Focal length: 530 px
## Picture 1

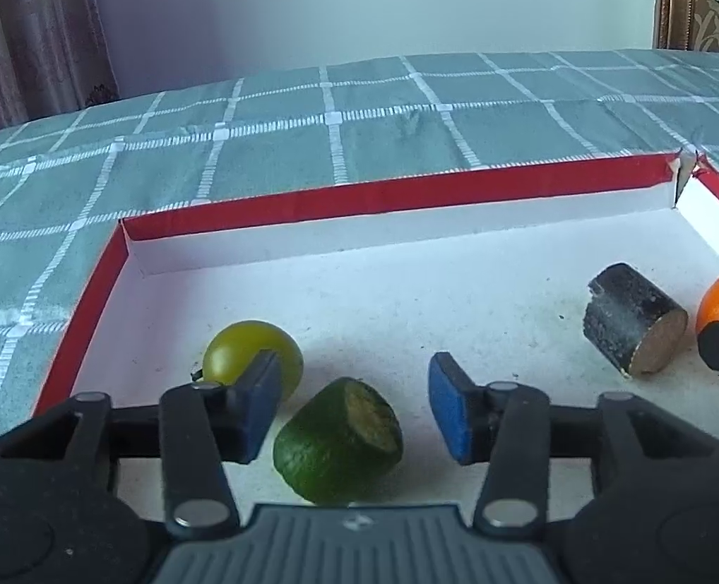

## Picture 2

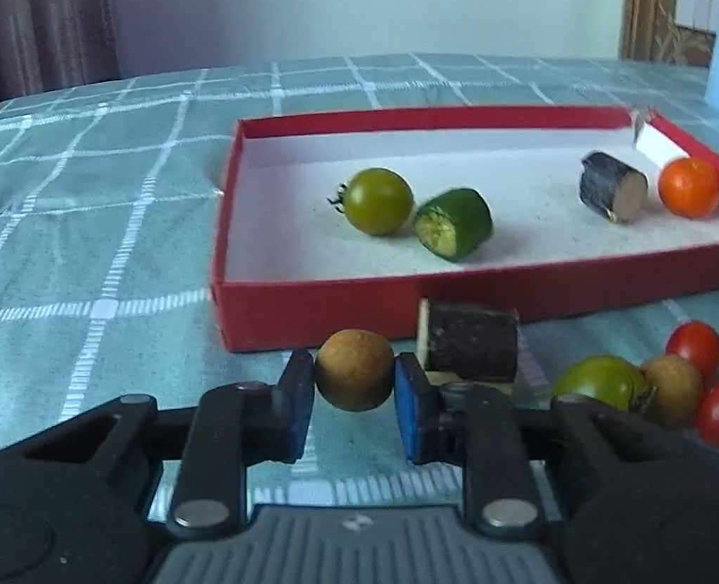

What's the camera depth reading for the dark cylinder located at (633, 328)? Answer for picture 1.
17.4 cm
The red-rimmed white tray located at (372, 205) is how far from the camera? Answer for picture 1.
25.8 cm
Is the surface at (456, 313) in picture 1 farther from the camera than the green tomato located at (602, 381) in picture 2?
yes
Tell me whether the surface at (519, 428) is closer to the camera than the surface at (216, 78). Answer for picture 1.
yes
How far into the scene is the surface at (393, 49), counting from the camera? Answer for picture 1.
102.1 cm
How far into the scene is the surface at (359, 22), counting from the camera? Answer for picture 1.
99.1 cm
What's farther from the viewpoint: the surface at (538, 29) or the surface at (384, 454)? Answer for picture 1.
the surface at (538, 29)
